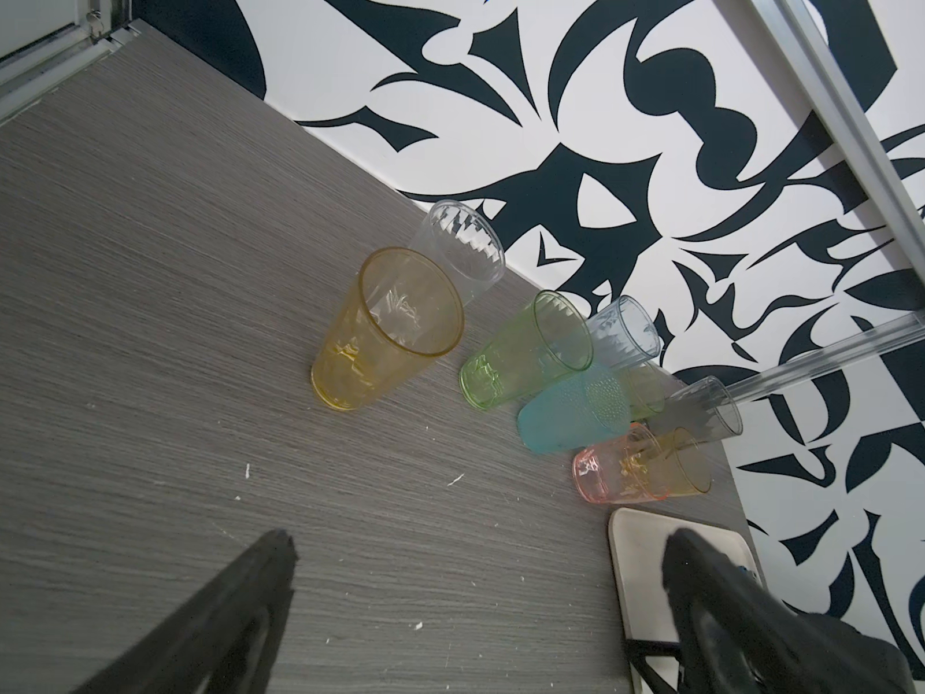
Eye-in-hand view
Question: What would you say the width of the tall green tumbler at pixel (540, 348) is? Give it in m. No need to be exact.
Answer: About 0.07m across.

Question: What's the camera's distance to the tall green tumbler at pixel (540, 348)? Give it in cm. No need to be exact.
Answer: Its depth is about 35cm.

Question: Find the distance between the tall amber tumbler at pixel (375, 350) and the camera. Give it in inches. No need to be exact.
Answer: Its depth is about 10in.

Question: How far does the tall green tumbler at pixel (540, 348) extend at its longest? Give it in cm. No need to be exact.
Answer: Roughly 15cm.

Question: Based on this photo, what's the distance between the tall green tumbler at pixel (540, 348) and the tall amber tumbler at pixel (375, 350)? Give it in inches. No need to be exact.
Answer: The distance is about 6in.

